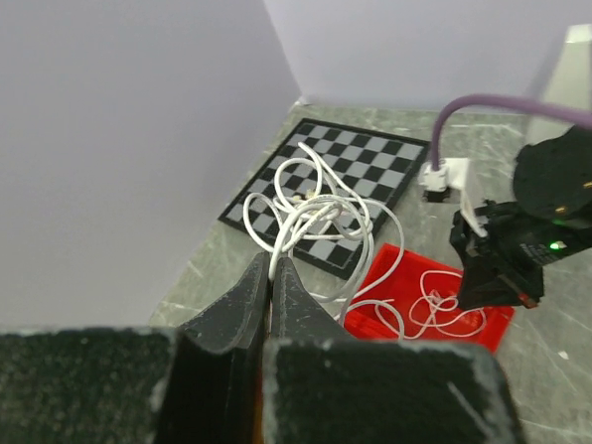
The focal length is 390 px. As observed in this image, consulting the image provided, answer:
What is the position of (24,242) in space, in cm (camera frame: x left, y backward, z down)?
(38.1, -53.5, 2.9)

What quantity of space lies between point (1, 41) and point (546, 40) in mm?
795

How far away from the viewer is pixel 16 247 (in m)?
0.53

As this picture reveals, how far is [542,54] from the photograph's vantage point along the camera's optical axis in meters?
0.65

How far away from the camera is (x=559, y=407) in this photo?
445 millimetres

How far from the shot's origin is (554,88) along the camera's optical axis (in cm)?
55.4

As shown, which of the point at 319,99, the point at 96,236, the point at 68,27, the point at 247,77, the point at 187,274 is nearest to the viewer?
the point at 68,27

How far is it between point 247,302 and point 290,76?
930 millimetres

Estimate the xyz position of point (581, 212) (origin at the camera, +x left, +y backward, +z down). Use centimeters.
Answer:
(-18.7, -25.4, -0.7)

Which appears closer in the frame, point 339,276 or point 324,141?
point 339,276

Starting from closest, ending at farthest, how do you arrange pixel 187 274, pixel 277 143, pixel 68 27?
1. pixel 68 27
2. pixel 187 274
3. pixel 277 143

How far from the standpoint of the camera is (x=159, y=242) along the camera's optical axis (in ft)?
2.37

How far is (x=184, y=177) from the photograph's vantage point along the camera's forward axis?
74.1cm

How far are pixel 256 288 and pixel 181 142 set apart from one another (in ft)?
2.19

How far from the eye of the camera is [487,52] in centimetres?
69.1

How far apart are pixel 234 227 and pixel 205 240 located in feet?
0.26

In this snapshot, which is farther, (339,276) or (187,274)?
(187,274)

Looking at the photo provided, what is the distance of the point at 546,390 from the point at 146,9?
777mm

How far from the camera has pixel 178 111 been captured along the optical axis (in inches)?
27.64

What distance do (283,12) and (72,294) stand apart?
68.5cm

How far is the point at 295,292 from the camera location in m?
0.10

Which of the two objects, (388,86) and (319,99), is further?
(319,99)

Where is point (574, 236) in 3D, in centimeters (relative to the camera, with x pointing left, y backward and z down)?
(-22.8, -31.8, 1.2)
